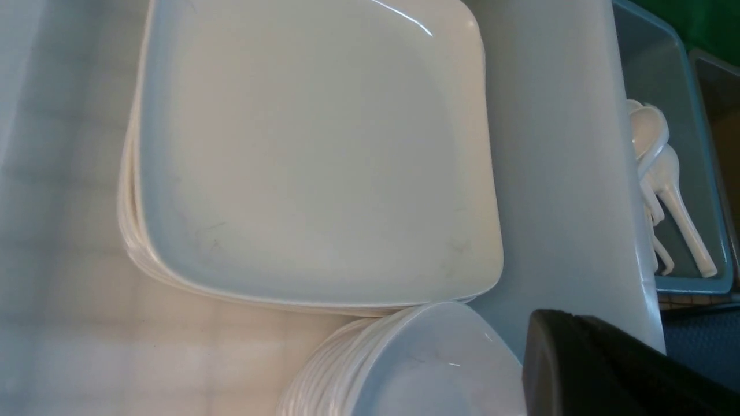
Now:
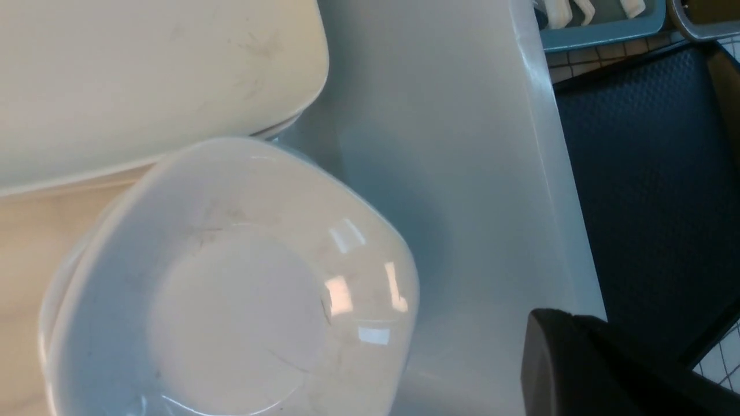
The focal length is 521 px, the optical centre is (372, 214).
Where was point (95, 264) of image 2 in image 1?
[372, 364]
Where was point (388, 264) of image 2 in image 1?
out of view
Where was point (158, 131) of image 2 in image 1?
[391, 286]
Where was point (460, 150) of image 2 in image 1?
hidden
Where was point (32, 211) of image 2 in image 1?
[270, 317]
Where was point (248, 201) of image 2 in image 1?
[448, 347]
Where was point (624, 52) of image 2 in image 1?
[691, 300]
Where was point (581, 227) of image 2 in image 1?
out of view
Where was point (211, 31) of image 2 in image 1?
[430, 229]
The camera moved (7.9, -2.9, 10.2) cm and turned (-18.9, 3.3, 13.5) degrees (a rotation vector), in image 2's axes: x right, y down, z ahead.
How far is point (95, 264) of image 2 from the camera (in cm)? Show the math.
Same point in image 1: (372, 364)
Lens distortion: small
With the camera's turn undone = (372, 364) rotated by (18.9, -3.3, -13.5) degrees = (356, 189)
Parallax in x = 356 - 95 = 261 px
Pixels from centre = 356 - 372 = -16 px
Depth = (focal length * move right - pixels from centre * move ahead) / parallax = (521 * 7.9 - (-16) * 10.2) / 261 = (4115.9 - (-163.2)) / 261 = 4279.1 / 261 = 16.4 cm
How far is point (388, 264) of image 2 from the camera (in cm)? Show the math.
Same point in image 1: out of view, so can't triangulate
Estimated depth: about 22.1 cm
